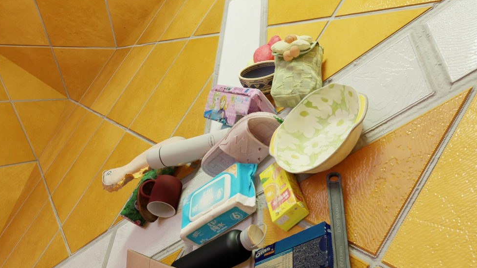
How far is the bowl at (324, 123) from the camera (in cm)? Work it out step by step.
Edge pixels: (354, 88), (287, 171)
Actual size across the line of sight ≈ 19.1 cm
Apparent size = √((354 − 287)² + (171 − 88)²) = 107 px
Focal length ≈ 450 px
Depth = focal length × actual size ÷ apparent size = 450 × 19.1 ÷ 107 = 80.3 cm
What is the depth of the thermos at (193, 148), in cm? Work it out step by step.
Edge pixels: (146, 154), (229, 131)
Actual size across the line of sight ≈ 20.1 cm
Apparent size = √((229 − 146)² + (154 − 131)²) = 86 px
Depth = focal length × actual size ÷ apparent size = 450 × 20.1 ÷ 86 = 105.2 cm
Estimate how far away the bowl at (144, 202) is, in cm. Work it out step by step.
Edge pixels: (145, 180), (148, 222)
Actual size across the line of sight ≈ 11.1 cm
Apparent size = √((148 − 145)² + (222 − 180)²) = 42 px
Depth = focal length × actual size ÷ apparent size = 450 × 11.1 ÷ 42 = 118.9 cm
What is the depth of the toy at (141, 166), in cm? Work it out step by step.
Edge pixels: (102, 183), (184, 139)
Actual size across the line of sight ≈ 23.8 cm
Apparent size = √((184 − 102)² + (183 − 139)²) = 93 px
Depth = focal length × actual size ÷ apparent size = 450 × 23.8 ÷ 93 = 115.2 cm
